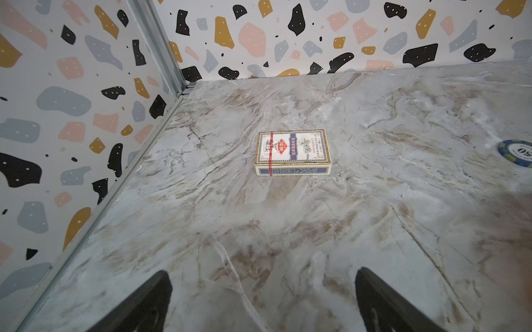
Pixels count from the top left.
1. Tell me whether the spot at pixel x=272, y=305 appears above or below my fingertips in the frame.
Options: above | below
below
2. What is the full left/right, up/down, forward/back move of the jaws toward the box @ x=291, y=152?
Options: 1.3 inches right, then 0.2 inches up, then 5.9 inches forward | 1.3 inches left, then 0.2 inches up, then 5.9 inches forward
1.3 inches right, then 0.2 inches up, then 5.9 inches forward
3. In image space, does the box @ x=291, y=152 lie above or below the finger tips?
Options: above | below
above
